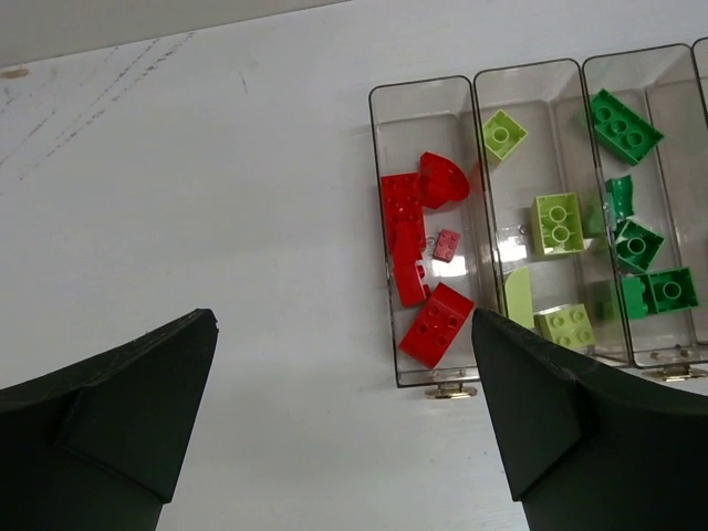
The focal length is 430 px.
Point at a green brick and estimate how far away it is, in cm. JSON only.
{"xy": [631, 137], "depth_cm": 35.5}
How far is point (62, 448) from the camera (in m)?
0.07
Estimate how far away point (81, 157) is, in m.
0.41
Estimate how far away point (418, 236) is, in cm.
34.9
